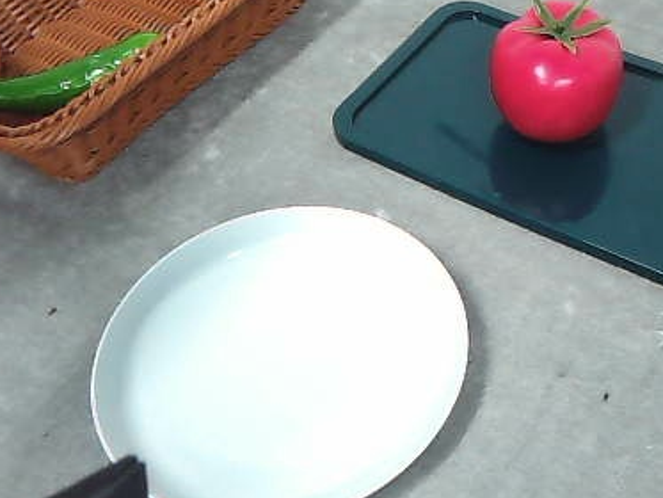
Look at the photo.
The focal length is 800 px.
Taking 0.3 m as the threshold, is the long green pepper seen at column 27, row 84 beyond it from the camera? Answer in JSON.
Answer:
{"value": true}
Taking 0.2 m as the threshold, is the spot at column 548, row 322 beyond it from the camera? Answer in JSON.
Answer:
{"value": true}
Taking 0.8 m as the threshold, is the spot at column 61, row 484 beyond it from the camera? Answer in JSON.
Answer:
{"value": false}
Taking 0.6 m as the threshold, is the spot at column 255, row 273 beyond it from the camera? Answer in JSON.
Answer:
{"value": false}
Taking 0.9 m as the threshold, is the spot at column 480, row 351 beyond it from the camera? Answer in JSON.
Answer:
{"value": false}
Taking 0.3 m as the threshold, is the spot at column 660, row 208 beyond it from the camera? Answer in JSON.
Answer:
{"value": true}
